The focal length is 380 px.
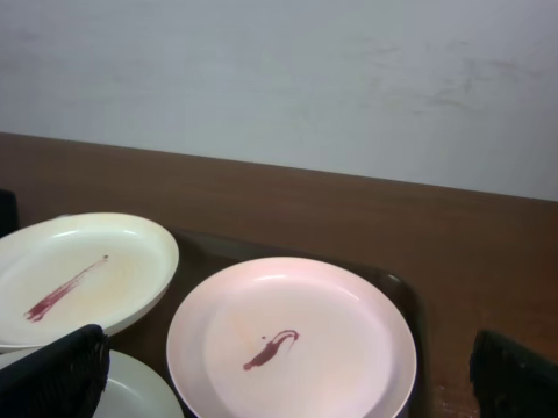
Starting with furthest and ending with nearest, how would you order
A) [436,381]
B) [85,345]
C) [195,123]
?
[195,123] > [436,381] > [85,345]

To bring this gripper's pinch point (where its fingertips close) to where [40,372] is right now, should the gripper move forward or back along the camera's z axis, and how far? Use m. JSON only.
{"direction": "back", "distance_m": 0.023}

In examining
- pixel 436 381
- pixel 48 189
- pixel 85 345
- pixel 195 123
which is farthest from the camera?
pixel 195 123

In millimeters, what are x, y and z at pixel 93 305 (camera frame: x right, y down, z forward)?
(-162, 85, 333)

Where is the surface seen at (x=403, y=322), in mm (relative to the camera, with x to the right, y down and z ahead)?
(103, 94, 309)

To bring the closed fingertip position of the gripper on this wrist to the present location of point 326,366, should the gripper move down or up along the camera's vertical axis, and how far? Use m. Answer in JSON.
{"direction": "down", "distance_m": 0.086}

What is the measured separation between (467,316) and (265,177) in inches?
14.00

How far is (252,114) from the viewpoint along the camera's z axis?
614mm

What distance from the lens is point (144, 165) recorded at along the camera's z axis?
0.62 m

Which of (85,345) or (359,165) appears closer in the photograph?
(85,345)

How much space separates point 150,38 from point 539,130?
1.991ft

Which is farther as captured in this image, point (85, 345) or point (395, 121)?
point (395, 121)

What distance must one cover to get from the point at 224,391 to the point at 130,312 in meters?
0.11

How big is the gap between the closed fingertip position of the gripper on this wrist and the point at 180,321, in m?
0.23

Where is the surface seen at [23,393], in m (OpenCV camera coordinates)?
(-0.045, 0.033, 0.067)

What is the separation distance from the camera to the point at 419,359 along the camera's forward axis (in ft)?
0.99

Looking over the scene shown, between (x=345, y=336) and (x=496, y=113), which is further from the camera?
(x=496, y=113)

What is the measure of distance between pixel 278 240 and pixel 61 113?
0.50 m

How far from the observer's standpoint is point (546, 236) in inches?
19.14

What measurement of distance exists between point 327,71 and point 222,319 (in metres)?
0.40

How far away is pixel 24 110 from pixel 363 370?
0.72 m

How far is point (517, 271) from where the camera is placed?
41.5 centimetres

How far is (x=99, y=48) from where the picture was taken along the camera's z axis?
0.61 metres

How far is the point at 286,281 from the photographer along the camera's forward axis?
0.36 m

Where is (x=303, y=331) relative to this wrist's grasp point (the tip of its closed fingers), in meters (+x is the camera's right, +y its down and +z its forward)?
(0.019, 0.069, 0.223)

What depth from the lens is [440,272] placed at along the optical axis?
0.41 meters

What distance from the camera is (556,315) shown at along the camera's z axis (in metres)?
0.35
